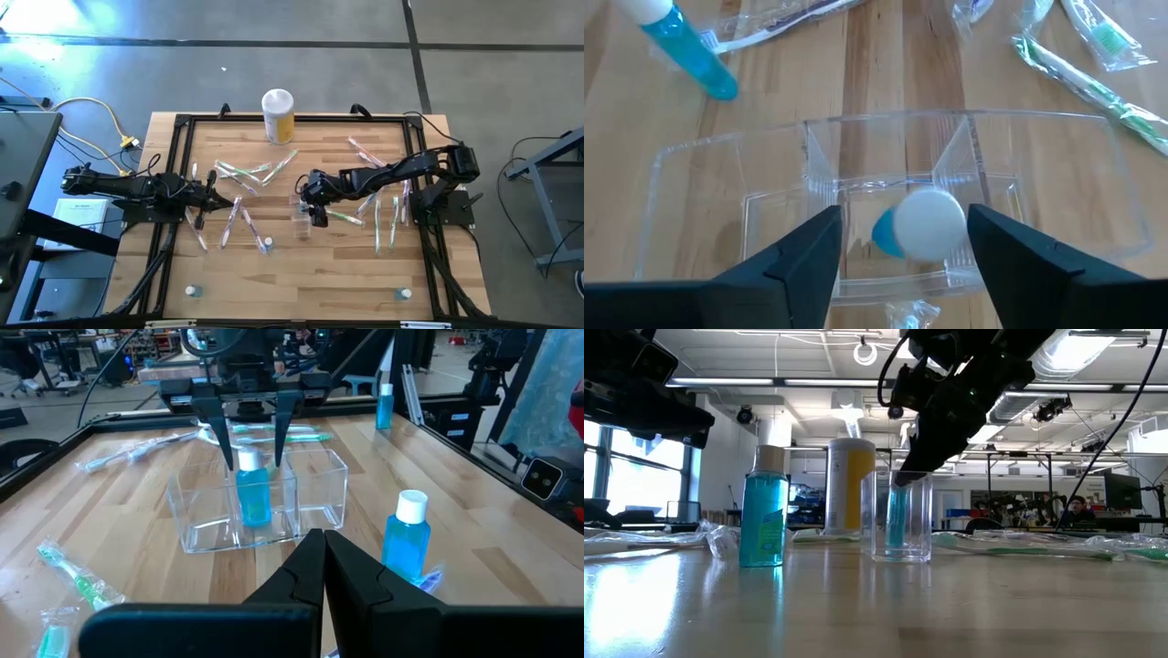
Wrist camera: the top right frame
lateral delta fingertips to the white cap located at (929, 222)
Right by 0.3 cm.
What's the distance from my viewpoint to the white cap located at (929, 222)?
About 8.4 cm.
